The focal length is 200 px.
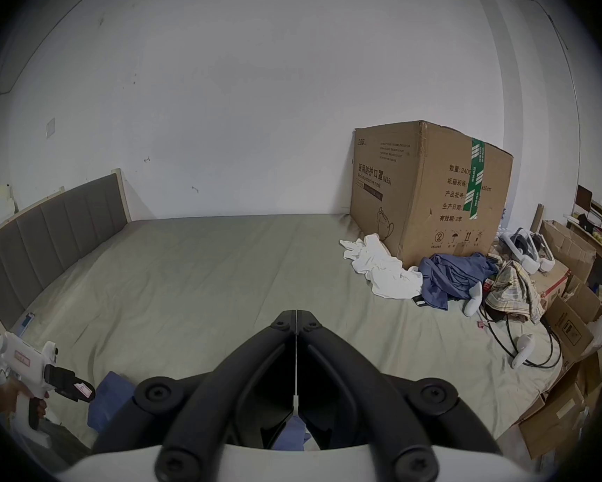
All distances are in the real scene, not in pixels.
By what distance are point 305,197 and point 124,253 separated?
0.998 meters

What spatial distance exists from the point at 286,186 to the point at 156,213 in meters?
0.886

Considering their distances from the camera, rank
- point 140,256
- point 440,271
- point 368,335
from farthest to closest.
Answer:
point 140,256 > point 440,271 > point 368,335

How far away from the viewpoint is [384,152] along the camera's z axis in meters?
0.665

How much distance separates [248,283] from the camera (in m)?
0.578

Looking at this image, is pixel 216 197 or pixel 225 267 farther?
pixel 216 197

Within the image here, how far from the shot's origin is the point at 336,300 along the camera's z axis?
0.523 metres

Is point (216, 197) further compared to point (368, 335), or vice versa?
point (216, 197)

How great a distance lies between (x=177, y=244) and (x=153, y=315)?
44.1cm

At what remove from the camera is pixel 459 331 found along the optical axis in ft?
1.256

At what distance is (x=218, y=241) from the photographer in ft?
2.669

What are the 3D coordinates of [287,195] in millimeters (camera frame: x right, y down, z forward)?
(-79, -256, 1111)

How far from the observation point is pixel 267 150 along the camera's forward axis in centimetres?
98.5

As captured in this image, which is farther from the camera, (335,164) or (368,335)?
(335,164)

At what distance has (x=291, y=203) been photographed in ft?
3.716

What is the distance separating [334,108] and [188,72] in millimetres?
862

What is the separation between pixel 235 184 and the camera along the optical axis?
3.466ft

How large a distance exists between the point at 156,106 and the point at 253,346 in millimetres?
1368

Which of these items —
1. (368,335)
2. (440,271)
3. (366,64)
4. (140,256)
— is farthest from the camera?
(366,64)

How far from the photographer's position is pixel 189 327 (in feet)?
1.349

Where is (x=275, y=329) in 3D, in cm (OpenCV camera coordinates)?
(-1.2, 4.2, 8.9)

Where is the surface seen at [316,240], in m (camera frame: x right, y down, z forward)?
(0.064, -0.001, 0.841)

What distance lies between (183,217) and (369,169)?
1.080m
